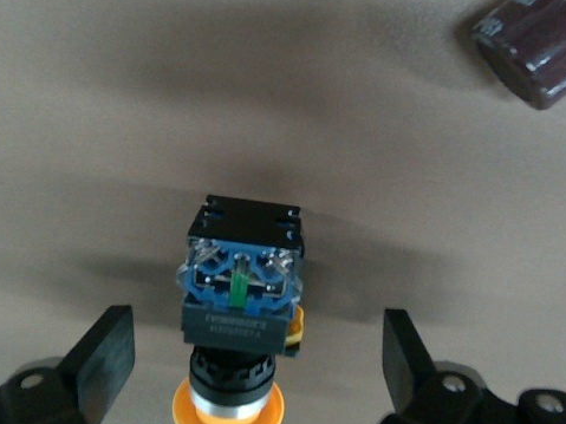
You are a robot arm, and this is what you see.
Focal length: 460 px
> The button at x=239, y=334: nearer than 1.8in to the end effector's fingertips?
yes
